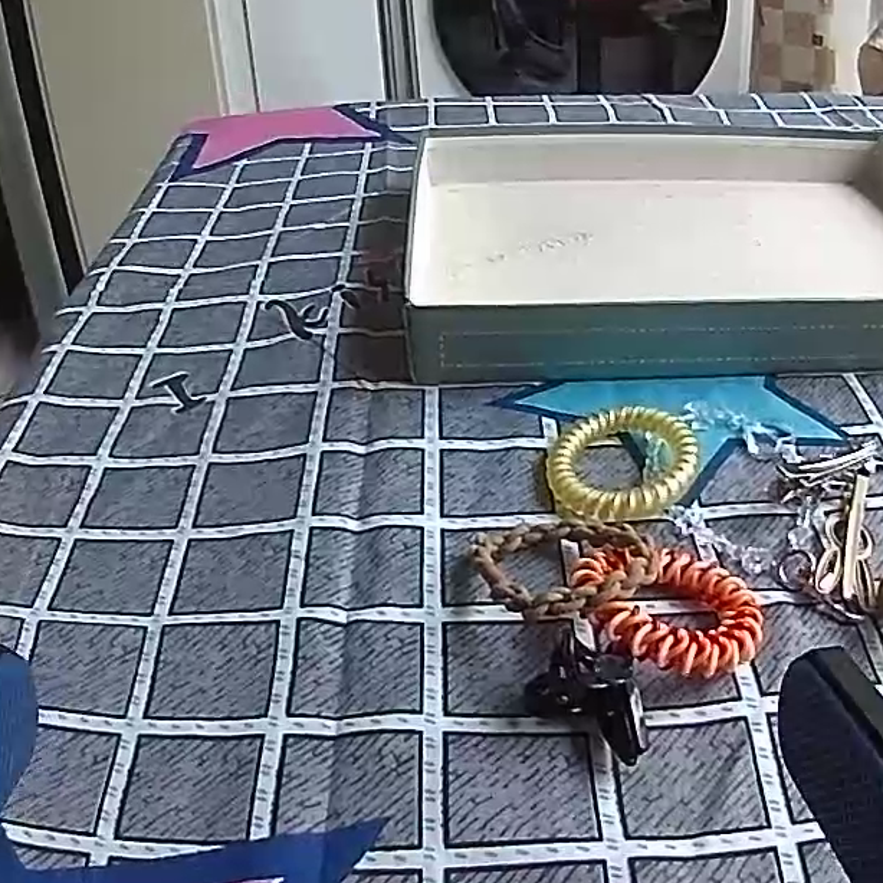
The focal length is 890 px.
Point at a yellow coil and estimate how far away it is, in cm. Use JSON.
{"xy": [588, 505], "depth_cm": 27.8}
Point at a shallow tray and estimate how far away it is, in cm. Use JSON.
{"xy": [555, 252], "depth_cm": 42.8}
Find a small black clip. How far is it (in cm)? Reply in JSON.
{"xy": [588, 680], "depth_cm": 21.1}
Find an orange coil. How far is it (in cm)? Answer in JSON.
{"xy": [716, 647], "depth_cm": 21.5}
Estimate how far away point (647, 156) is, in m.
0.496
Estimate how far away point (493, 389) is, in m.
0.344
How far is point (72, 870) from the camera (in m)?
0.192
